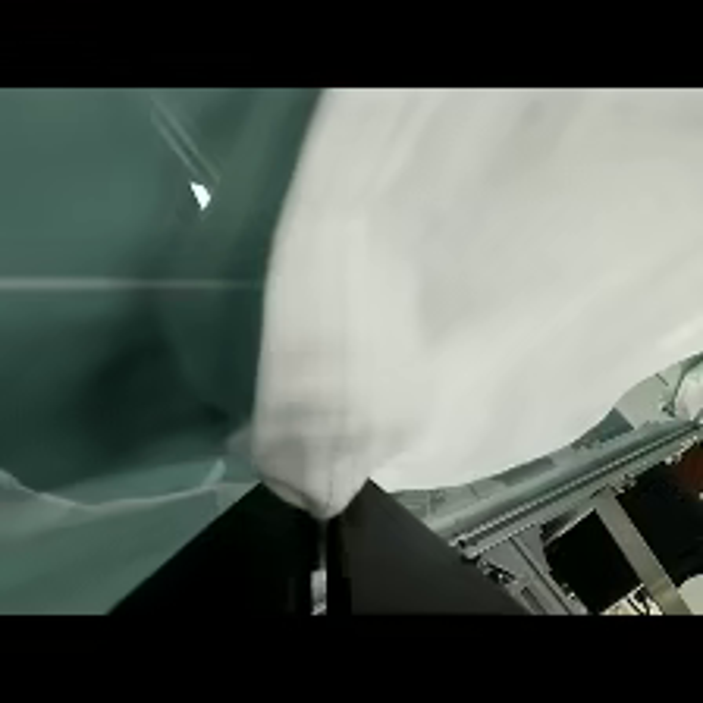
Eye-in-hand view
Euclidean the surface at (x=227, y=180)–the surface at (x=73, y=117) (m) = 0.024
viewer distance to the surface at (x=202, y=123) (m) = 0.092
the surface at (x=227, y=180) camera range (m) = 0.101
